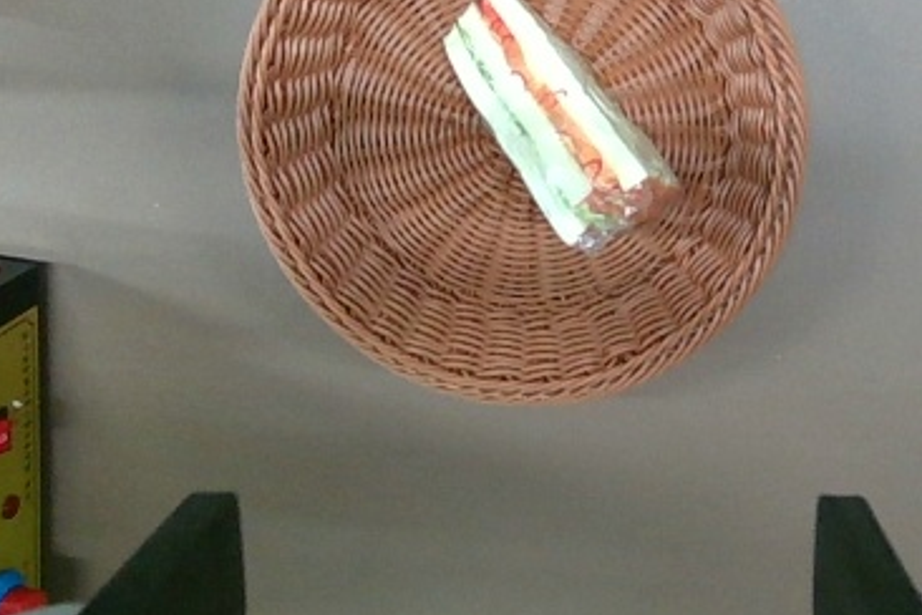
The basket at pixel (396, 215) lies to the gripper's left.
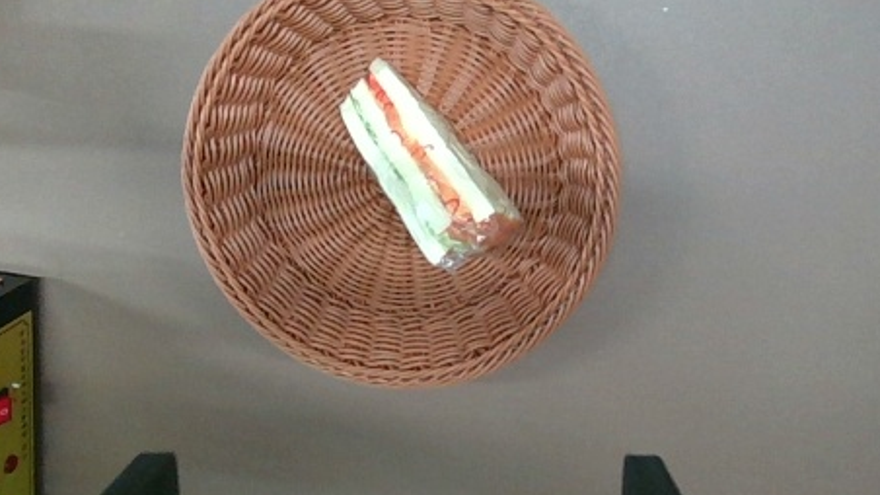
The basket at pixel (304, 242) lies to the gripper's left.
